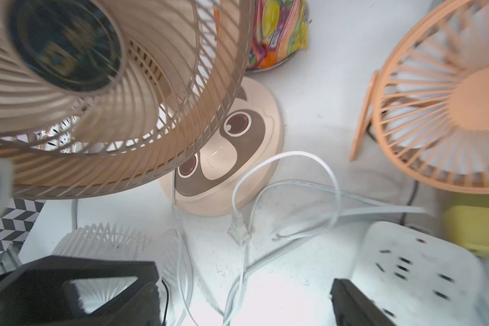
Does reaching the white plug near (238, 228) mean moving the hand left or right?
right
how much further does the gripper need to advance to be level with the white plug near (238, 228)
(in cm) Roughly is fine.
14
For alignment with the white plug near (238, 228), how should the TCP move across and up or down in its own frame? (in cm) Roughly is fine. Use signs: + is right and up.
[2, -9]
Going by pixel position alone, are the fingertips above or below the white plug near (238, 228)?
below
